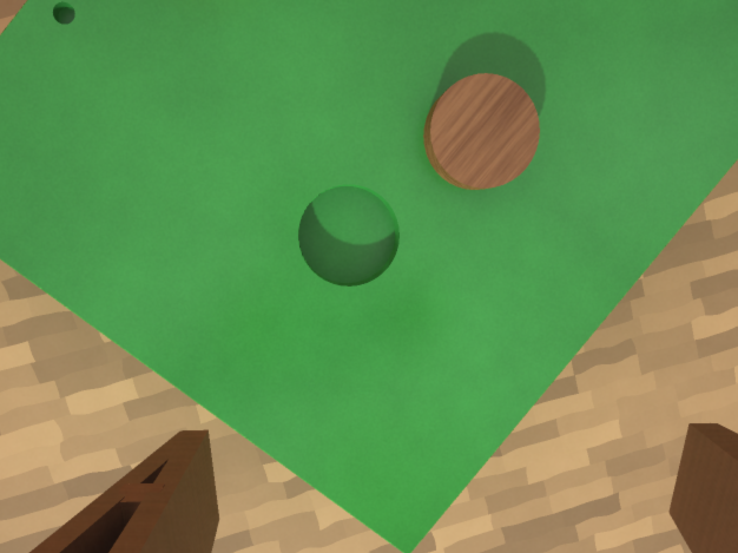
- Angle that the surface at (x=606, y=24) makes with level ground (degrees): 0
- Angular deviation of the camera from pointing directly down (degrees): 9
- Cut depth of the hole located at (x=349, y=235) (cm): 0.9
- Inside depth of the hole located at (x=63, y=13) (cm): 0.4
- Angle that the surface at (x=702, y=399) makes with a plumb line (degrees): 90
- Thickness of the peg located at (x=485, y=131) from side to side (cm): 3.2
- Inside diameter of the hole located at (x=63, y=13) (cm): 0.6
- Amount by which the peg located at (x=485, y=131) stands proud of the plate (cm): 0.9
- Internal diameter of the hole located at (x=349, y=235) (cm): 3.0
